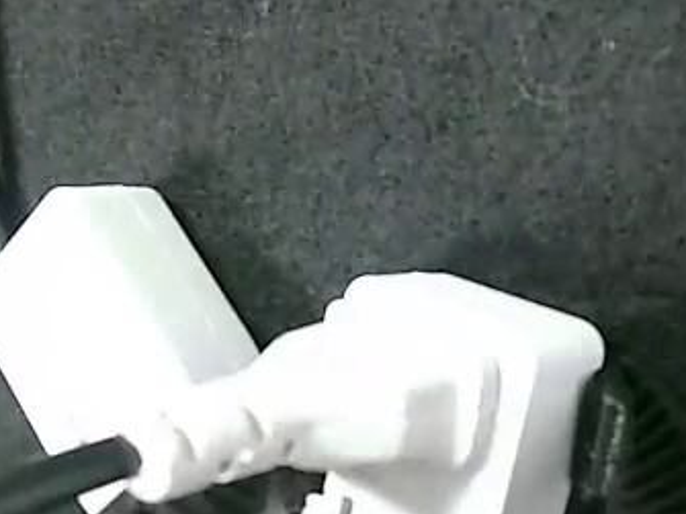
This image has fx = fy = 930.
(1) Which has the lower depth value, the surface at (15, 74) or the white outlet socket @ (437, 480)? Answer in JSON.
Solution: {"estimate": "white outlet socket @ (437, 480)"}
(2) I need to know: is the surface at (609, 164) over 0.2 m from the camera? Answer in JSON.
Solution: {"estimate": false}
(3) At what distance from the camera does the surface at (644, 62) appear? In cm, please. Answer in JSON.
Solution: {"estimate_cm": 11.8}
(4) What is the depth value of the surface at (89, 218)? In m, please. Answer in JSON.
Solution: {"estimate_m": 0.143}
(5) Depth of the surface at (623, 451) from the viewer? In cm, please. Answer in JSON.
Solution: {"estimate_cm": 10.6}
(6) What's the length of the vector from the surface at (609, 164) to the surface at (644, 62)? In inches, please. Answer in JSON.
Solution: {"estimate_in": 0.6}
